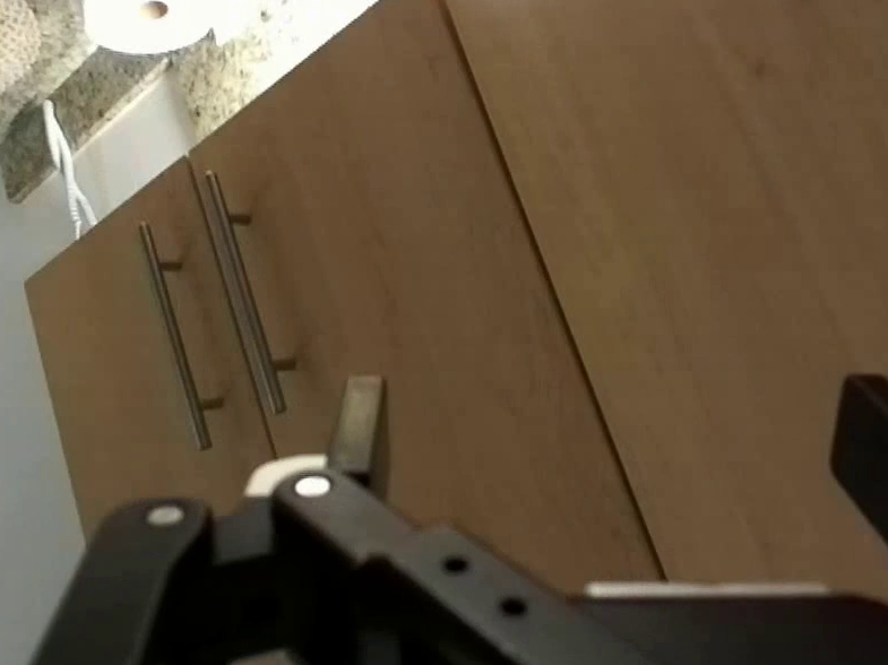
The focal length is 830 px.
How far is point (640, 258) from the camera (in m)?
0.494
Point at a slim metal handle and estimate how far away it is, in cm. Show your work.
Location: (263, 366)
Edge pixels: (211, 171), (285, 411)
Apparent size = √((285 - 211)² + (411 - 171)²) = 251 px
Real size ≈ 20.4 cm
Depth = focal length × real size / apparent size = 830 × 20.4 / 251 = 67.5 cm
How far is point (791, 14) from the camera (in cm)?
45.0
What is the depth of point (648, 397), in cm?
49.0
